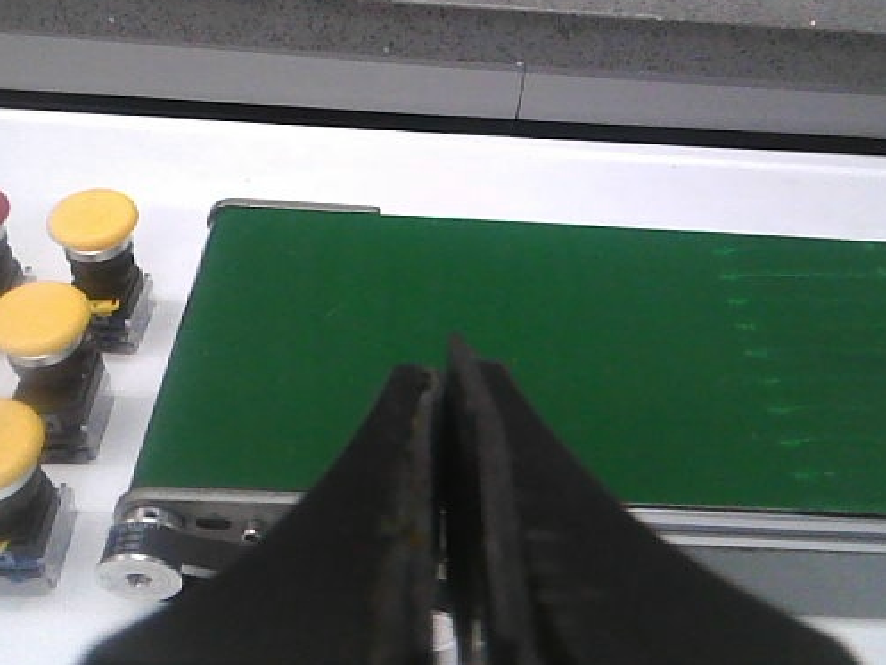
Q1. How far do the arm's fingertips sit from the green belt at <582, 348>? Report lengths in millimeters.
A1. I'd put it at 255 millimeters.

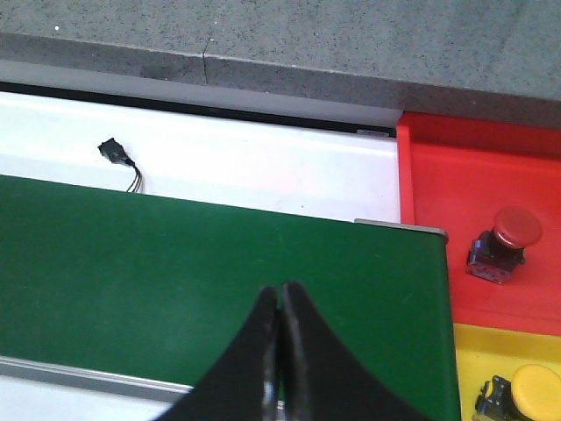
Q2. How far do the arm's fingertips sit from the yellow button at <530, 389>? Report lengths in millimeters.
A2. I'd put it at 248 millimeters.

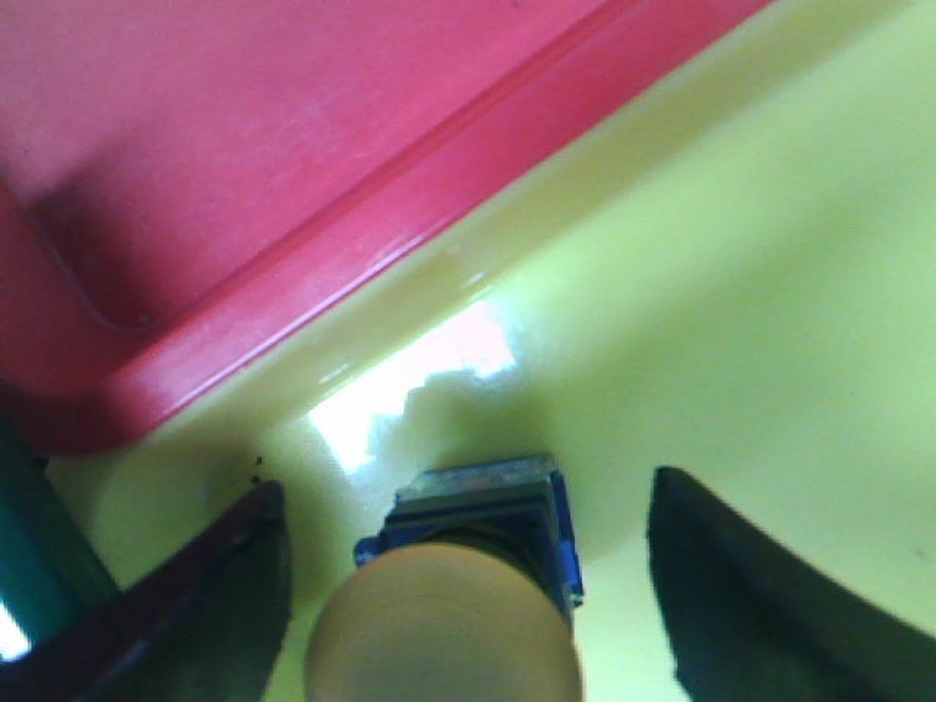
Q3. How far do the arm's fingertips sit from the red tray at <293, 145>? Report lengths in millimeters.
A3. I'd put it at 93 millimeters.

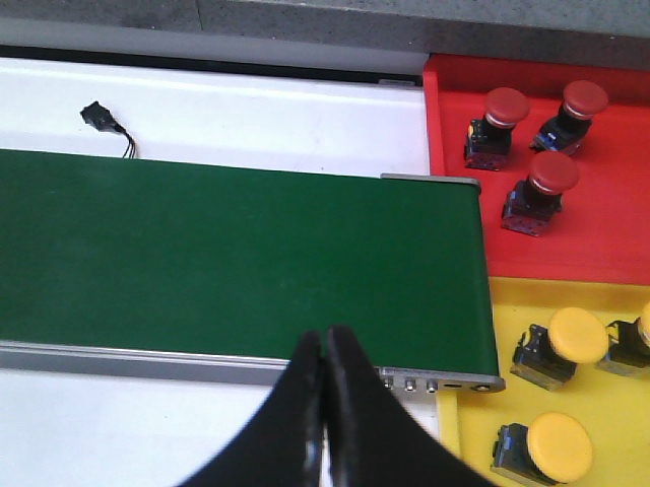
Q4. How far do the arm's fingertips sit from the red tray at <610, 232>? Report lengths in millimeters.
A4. I'd put it at 418 millimeters.

